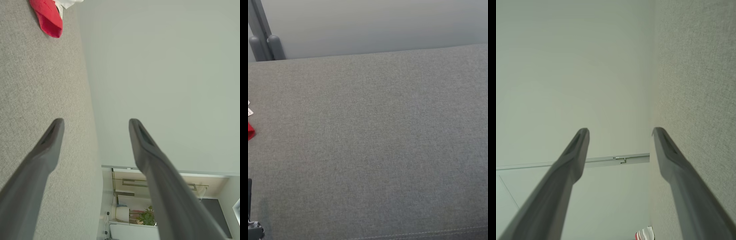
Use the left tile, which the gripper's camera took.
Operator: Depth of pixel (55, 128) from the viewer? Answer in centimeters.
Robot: Around 8.8 cm.
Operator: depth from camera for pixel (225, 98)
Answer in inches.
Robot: Somewhere near 29.1 in.
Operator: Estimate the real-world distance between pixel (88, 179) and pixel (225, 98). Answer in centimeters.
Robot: Roughly 65.5 cm in a straight line.
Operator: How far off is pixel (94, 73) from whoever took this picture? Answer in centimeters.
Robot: Approximately 71.0 cm.
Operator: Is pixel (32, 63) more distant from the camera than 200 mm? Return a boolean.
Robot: False
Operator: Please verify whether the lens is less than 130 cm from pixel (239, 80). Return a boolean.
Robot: True
